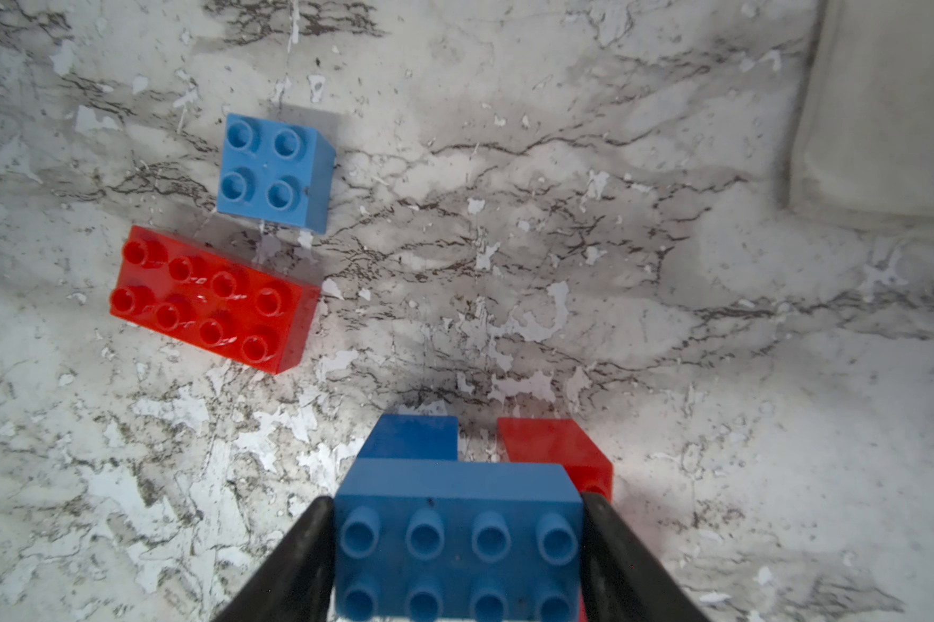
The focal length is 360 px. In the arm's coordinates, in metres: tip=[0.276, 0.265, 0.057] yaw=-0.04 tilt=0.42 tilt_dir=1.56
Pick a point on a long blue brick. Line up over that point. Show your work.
Long blue brick: at (457, 557)
Going straight down, the gripper lands at: (450, 520)
Gap right in the image ≈ 0.002 m
Gap up in the image ≈ -0.003 m
Image right, in the arm's axes = (cos(yaw), sin(yaw)) = (cos(-0.04), sin(-0.04)) = (0.999, -0.040)
Image up, in the arm's axes = (-sin(yaw), cos(yaw)) = (0.040, 0.999)
Move = gap right × image right + gap up × image up = 0.002 × (0.999, -0.040) + (-0.003) × (0.040, 0.999) = (0.002, -0.003) m
Target = tip + move = (0.276, 0.265) + (0.002, -0.003) = (0.278, 0.262) m
Distance to move = √(0.002² + (-0.003)²) = 0.004 m
Lined up already (within 0.02 m)? 0.004 < 0.02, so yes
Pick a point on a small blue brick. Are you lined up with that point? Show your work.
Small blue brick: at (410, 438)
Going straight down, the gripper lands at: (450, 520)
Gap right in the image ≈ -0.014 m
Gap up in the image ≈ 0.010 m
Image right, in the arm's axes = (cos(yaw), sin(yaw)) = (cos(-0.04), sin(-0.04)) = (0.999, -0.040)
Image up, in the arm's axes = (-sin(yaw), cos(yaw)) = (0.040, 0.999)
Move = gap right × image right + gap up × image up = -0.014 × (0.999, -0.040) + 0.010 × (0.040, 0.999) = (-0.014, 0.011) m
Target = tip + move = (0.276, 0.265) + (-0.014, 0.011) = (0.262, 0.276) m
Distance to move = √((-0.014)² + 0.011²) = 0.018 m
Lined up (within 0.02 m)? 0.018 < 0.02, so yes
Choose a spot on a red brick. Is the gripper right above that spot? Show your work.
Red brick: at (553, 448)
Going straight down, the gripper lands at: (450, 520)
Gap right in the image ≈ 0.035 m
Gap up in the image ≈ 0.007 m
Image right, in the arm's axes = (cos(yaw), sin(yaw)) = (cos(-0.04), sin(-0.04)) = (0.999, -0.040)
Image up, in the arm's axes = (-sin(yaw), cos(yaw)) = (0.040, 0.999)
Move = gap right × image right + gap up × image up = 0.035 × (0.999, -0.040) + 0.007 × (0.040, 0.999) = (0.035, 0.006) m
Target = tip + move = (0.276, 0.265) + (0.035, 0.006) = (0.311, 0.271) m
Distance to move = √(0.035² + 0.006²) = 0.036 m
Lined up (within 0.02 m)? 0.036 ≥ 0.02, so no
